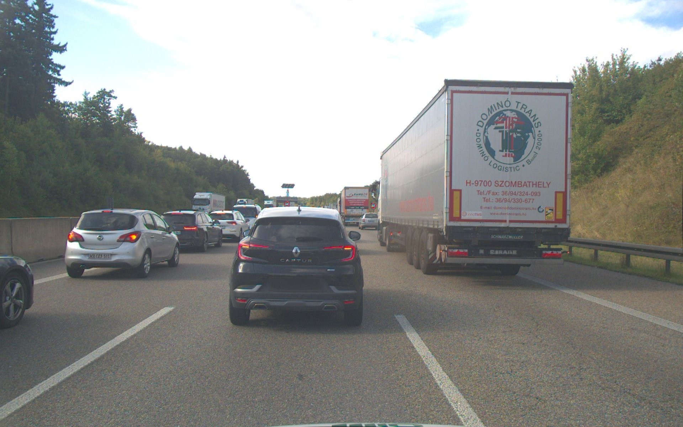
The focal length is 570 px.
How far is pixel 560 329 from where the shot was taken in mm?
7654

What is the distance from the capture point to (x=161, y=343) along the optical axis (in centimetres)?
659

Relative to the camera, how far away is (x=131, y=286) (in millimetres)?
11553

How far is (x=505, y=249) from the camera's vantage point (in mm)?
11672

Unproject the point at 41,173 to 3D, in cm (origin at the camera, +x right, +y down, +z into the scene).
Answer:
(-3330, -377, 6259)

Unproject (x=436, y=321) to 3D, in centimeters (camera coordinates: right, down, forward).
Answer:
(127, 151, 816)

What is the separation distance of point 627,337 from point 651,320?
60.4 inches

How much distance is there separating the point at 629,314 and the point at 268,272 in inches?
222

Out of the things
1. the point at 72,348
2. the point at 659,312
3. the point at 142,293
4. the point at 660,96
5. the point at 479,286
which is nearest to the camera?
the point at 72,348

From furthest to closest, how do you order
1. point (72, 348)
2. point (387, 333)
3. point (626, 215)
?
point (626, 215)
point (387, 333)
point (72, 348)

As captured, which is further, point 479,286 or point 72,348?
point 479,286

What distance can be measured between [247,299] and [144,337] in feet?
4.21

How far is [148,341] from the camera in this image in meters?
6.72

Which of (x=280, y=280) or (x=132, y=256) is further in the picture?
(x=132, y=256)

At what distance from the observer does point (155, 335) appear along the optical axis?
7067mm

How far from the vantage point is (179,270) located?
14680 millimetres

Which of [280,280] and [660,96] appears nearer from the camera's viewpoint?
[280,280]

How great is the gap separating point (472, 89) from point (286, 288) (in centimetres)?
628

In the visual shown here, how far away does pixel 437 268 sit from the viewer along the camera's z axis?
14.0 metres

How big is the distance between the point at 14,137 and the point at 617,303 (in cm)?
6520

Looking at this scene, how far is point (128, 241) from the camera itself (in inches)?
486

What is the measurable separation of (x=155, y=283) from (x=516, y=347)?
314 inches

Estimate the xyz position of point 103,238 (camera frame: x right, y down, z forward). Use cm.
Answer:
(-517, 57, 1220)
